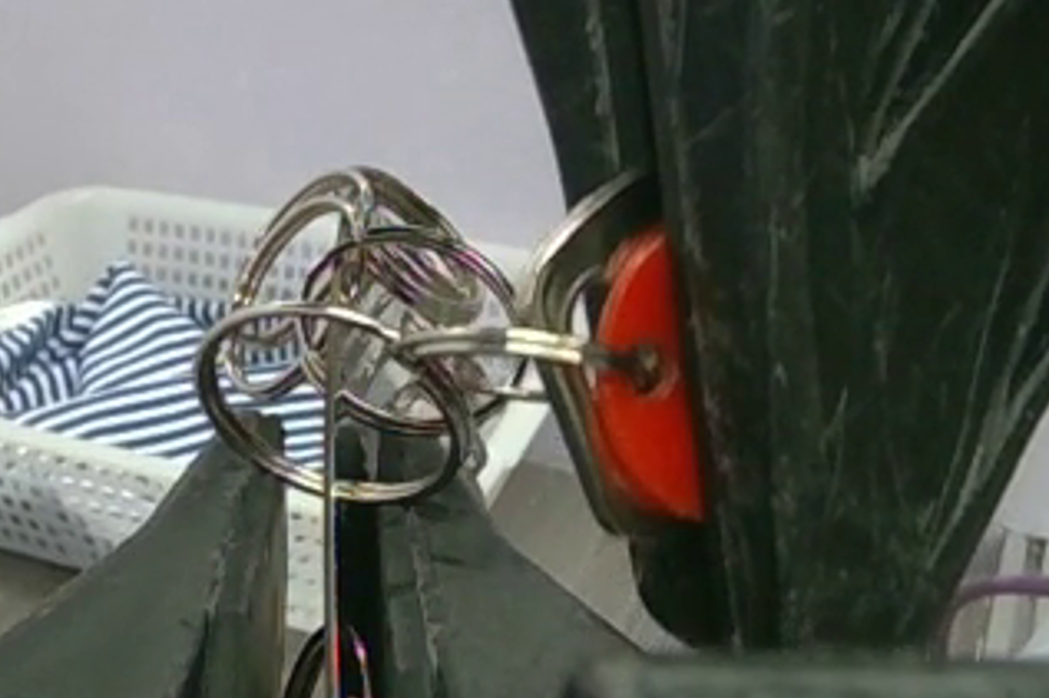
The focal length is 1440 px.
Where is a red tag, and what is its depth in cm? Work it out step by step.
Pixel: (643, 425)
Edge pixels: (620, 250), (655, 510)
Size in pixels = sqrt((655 - 620)^2 + (510 - 250)^2) = 262 px
True size ≈ 1.8 cm
Depth = focal length * true size / size in pixels = 1440 * 1.8 / 262 = 9.9 cm
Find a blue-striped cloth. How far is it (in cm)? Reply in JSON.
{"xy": [87, 362], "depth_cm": 78.4}
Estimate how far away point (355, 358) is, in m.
0.139
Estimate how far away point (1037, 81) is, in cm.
10.4
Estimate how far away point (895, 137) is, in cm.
9.6
